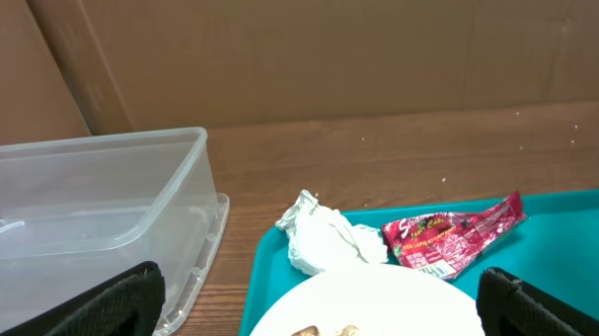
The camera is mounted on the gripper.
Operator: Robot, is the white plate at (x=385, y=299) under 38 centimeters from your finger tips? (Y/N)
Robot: Y.
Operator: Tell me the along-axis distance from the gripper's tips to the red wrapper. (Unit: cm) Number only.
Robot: 17.0
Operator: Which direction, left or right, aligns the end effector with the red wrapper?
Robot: right
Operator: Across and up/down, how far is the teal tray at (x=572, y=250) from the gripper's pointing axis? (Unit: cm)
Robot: right: 22.8, down: 12.9
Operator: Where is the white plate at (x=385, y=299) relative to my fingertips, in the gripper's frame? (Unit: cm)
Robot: right: 5.0, down: 13.6, forward: 11.3
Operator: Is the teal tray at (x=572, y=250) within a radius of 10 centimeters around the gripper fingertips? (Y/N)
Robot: N.
